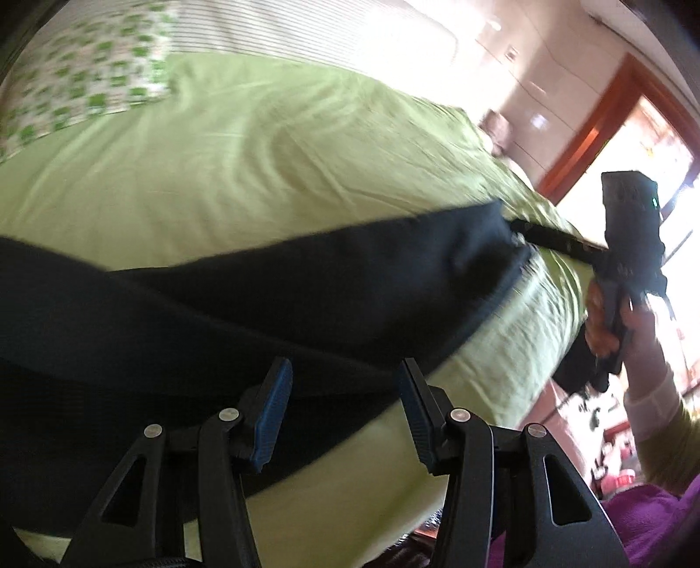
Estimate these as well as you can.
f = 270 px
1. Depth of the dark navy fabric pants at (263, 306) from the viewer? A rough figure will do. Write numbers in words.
Sixteen centimetres.
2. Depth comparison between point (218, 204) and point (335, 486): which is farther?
Point (218, 204).
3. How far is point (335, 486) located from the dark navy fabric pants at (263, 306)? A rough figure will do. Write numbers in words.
Twelve centimetres.
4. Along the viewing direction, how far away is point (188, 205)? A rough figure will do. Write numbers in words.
Twenty centimetres.
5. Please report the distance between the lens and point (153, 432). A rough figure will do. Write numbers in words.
Six centimetres.
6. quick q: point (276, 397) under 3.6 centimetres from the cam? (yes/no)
No.
